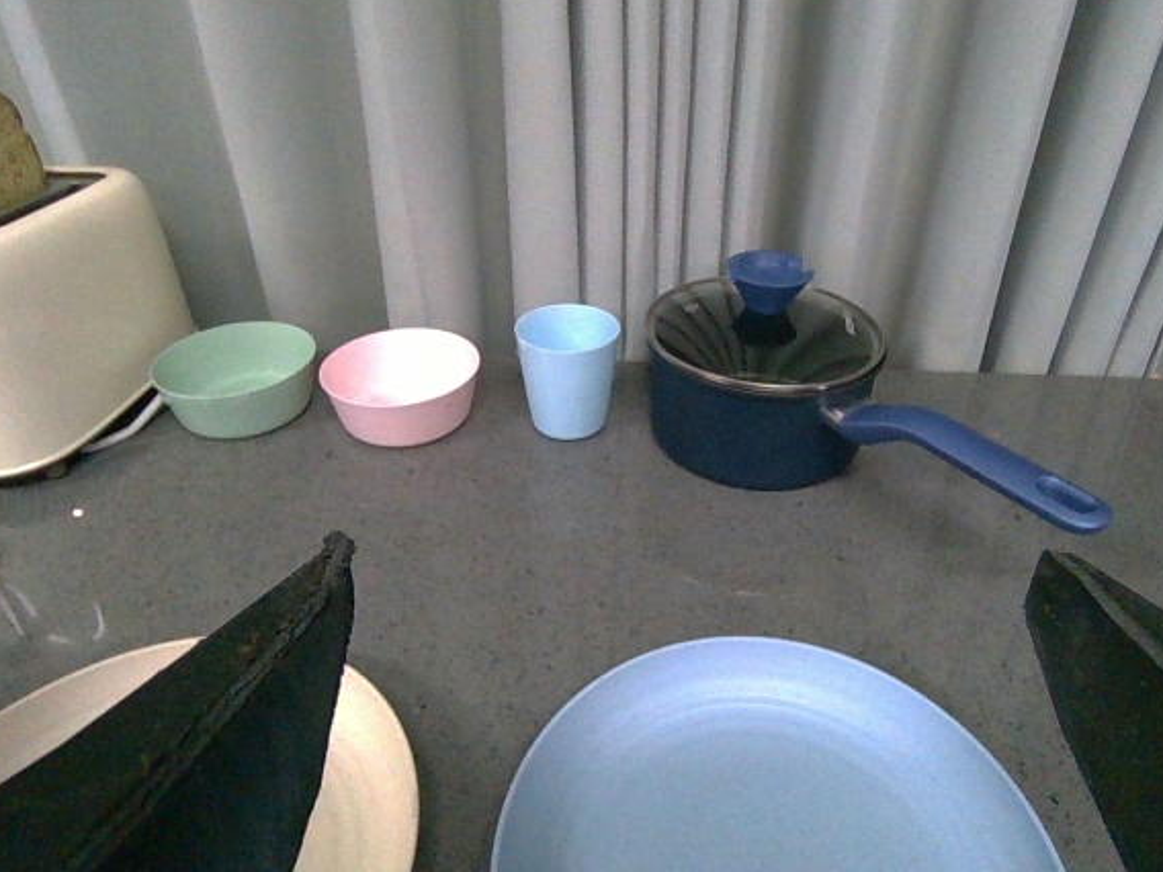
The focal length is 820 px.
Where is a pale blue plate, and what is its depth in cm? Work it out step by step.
Position in the image: (779, 758)
Edge pixels: (527, 754), (989, 754)
Size in the image = 989 - 527 = 462 px
Real size ≈ 20.1 cm
Depth = focal length · real size / size in the image = 820 · 20.1 / 462 = 35.7 cm
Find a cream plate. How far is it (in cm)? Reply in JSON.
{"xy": [375, 793], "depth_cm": 33.6}
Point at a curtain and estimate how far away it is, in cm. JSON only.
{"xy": [578, 93], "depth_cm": 57.8}
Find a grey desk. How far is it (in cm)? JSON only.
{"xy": [578, 527], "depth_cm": 51.8}
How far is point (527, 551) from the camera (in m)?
0.497
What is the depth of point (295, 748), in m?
0.085
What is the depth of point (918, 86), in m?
0.587
